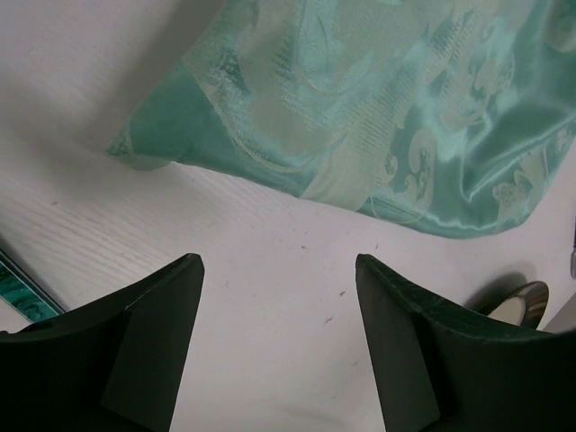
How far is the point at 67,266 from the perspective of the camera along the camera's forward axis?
0.540 ft

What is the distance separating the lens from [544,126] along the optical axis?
0.31m

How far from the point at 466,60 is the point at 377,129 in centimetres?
7.6

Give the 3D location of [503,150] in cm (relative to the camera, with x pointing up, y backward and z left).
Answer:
(5.9, -29.4, -17.9)

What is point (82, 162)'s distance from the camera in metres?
0.15

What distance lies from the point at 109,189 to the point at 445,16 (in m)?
0.20

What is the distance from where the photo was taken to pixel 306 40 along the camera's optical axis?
0.551 feet

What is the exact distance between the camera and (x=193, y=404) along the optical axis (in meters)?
0.26

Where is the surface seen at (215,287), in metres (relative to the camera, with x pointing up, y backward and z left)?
(-0.041, -0.216, 0.046)

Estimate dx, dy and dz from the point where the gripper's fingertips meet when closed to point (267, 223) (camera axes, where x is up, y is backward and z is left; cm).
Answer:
(1.5, -6.1, 0.8)

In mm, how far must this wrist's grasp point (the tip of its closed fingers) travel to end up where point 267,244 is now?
69

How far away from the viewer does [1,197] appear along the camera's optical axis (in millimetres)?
139

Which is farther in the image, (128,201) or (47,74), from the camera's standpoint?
(128,201)

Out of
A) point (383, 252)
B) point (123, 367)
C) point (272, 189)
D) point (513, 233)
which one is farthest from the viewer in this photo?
point (513, 233)

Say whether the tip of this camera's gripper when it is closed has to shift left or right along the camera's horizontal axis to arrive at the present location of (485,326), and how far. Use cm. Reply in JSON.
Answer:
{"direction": "right", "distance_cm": 4.5}

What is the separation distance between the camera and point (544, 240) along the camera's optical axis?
1.468 ft

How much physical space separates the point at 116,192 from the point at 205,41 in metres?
0.08

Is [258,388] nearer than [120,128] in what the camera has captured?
No

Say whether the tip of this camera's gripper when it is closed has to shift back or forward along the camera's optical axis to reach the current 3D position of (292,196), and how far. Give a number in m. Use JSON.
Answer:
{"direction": "forward", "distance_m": 0.060}

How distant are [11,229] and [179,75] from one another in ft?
0.31

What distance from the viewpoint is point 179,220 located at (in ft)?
0.59

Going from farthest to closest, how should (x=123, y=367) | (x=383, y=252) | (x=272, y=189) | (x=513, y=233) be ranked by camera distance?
1. (x=513, y=233)
2. (x=383, y=252)
3. (x=272, y=189)
4. (x=123, y=367)

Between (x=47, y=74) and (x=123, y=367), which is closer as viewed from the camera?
(x=123, y=367)

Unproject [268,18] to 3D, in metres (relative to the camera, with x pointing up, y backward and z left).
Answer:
(0.090, -0.155, 0.010)

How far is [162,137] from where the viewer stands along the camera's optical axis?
15.2cm

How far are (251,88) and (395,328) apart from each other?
126 millimetres

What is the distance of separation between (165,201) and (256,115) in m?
0.06
